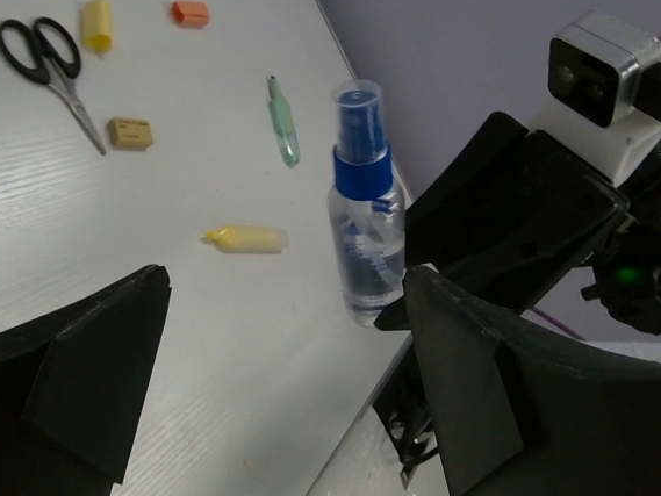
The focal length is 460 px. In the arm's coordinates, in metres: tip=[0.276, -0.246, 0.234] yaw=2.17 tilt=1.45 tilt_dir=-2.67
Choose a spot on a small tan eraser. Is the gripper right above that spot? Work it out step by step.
Small tan eraser: pixel (128, 133)
Going straight down, the gripper lands at: (43, 370)
Offset right in the image: about 0.012 m
Offset up in the image: about 0.190 m
Image right, in the arm's axes = (cos(yaw), sin(yaw)) = (cos(2.17), sin(2.17)) = (-0.564, 0.826)
Image up, in the arm's axes = (-sin(yaw), cos(yaw)) = (-0.826, -0.564)
Move = offset right * image right + offset up * image up = 0.012 * (-0.564, 0.826) + 0.190 * (-0.826, -0.564) = (-0.164, -0.097) m
Goal = tip + move = (0.276, -0.246) + (-0.164, -0.097) = (0.112, -0.343) m
Length of the move = sqrt((-0.164)^2 + (-0.097)^2) = 0.191 m
Lined up (within 0.02 m)? 0.191 >= 0.02, so no
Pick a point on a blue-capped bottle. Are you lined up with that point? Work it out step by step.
Blue-capped bottle: pixel (365, 199)
Going straight down, the gripper lands at: (43, 370)
Offset right in the image: about 0.027 m
Offset up in the image: about 0.034 m
Image right, in the arm's axes = (cos(yaw), sin(yaw)) = (cos(2.17), sin(2.17)) = (-0.564, 0.826)
Image up, in the arm's axes = (-sin(yaw), cos(yaw)) = (-0.826, -0.564)
Move = offset right * image right + offset up * image up = 0.027 * (-0.564, 0.826) + 0.034 * (-0.826, -0.564) = (-0.043, 0.003) m
Goal = tip + move = (0.276, -0.246) + (-0.043, 0.003) = (0.233, -0.243) m
Length of the move = sqrt((-0.043)^2 + 0.003^2) = 0.043 m
Lined up (within 0.02 m)? 0.043 >= 0.02, so no
